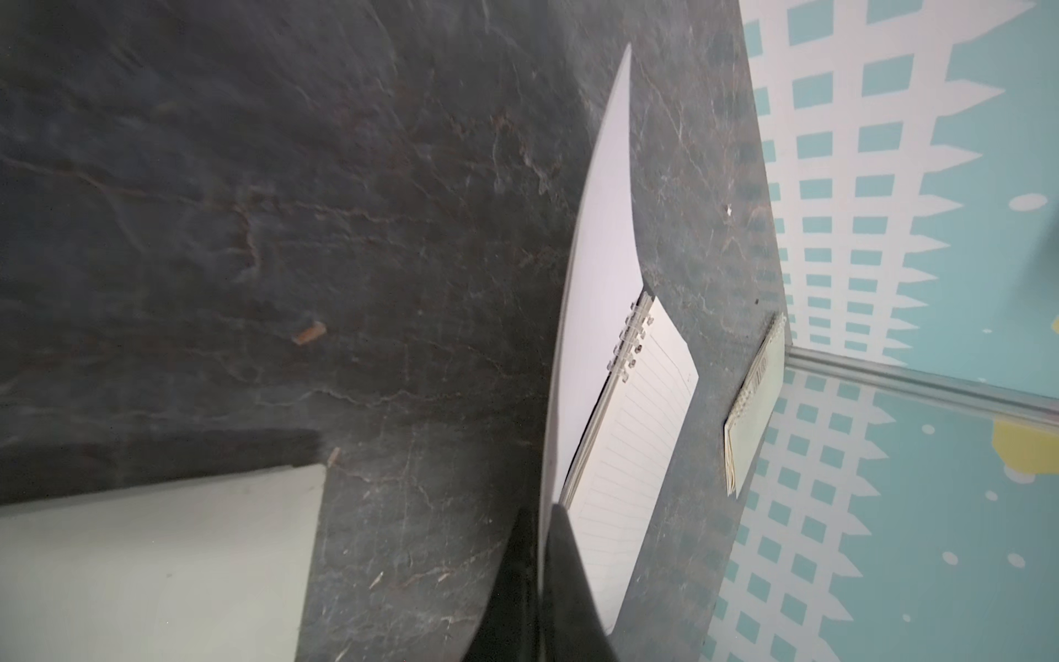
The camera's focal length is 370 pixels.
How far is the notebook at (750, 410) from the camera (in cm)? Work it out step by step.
Physical size ≈ 23.6 cm
Edge pixels: (725, 476), (785, 322)
Apparent size = sqrt((785 - 725)^2 + (476 - 322)^2) = 165 px
Distance = focal length * physical size / apparent size = 370 * 23.6 / 165 = 52.9 cm
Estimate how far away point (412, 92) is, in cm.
11.8
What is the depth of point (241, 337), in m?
0.098
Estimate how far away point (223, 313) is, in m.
0.094
